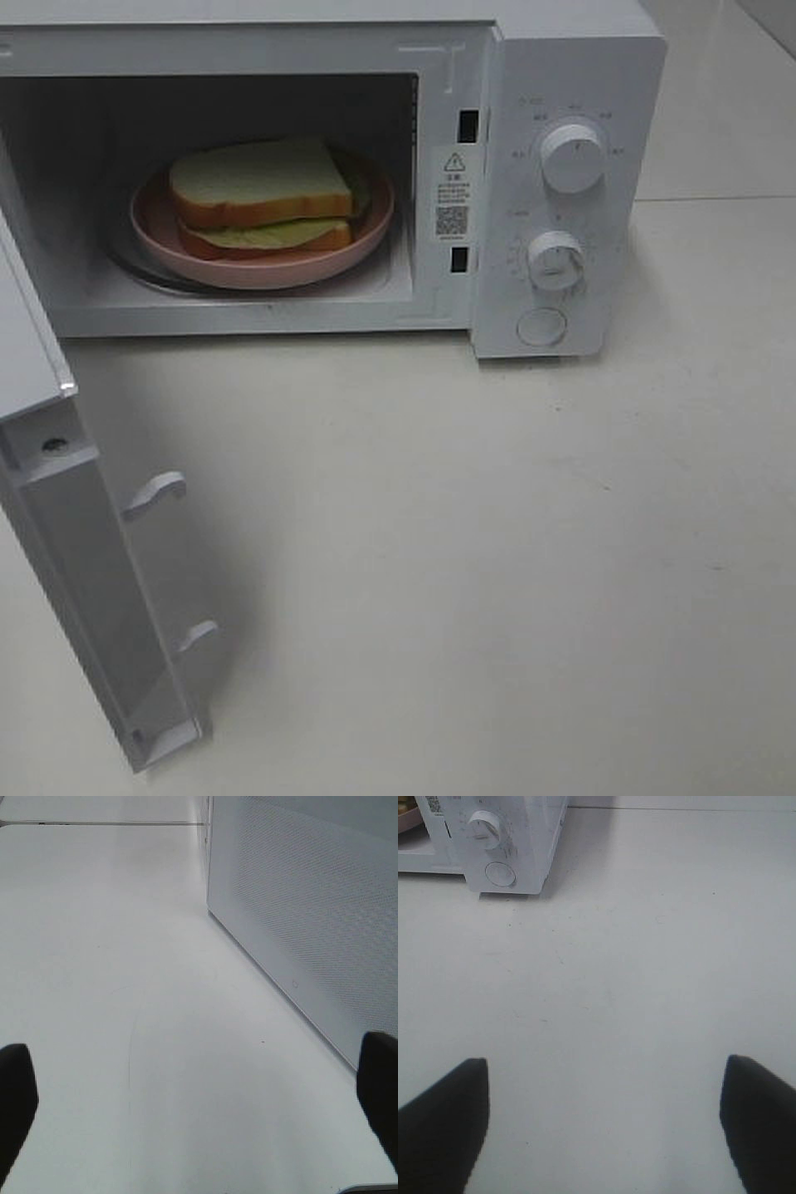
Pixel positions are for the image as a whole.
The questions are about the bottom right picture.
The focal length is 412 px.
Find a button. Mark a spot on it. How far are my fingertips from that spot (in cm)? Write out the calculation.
Where the fingertips would meet: pixel (605, 1086), depth ≈ 12.0 cm
Button: pixel (499, 873), depth ≈ 50.6 cm
Forward = object depth - fingertip depth = 50.6 - 12.0 = 38.6 cm
Right of the fingertips ≈ -12.9 cm
Down from the fingertips ≈ -15.9 cm
Straight-line distance = √(forward² + right² + down²) = √(38.6² + (-12.9)² + (-15.9)²) = 43.7 cm
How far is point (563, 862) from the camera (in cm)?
60.1
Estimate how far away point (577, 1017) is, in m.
0.426
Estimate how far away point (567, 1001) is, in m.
0.439
